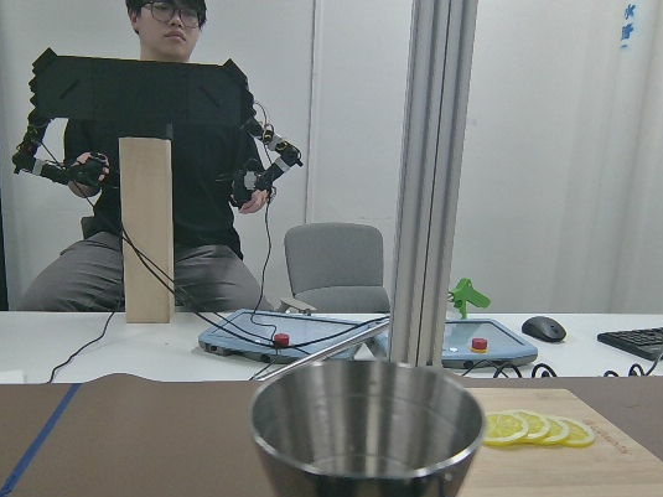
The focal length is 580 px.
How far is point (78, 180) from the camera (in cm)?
139.2
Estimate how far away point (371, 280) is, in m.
2.32
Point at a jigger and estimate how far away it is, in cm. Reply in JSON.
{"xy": [368, 445], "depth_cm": 21.0}
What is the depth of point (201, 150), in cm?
156.2
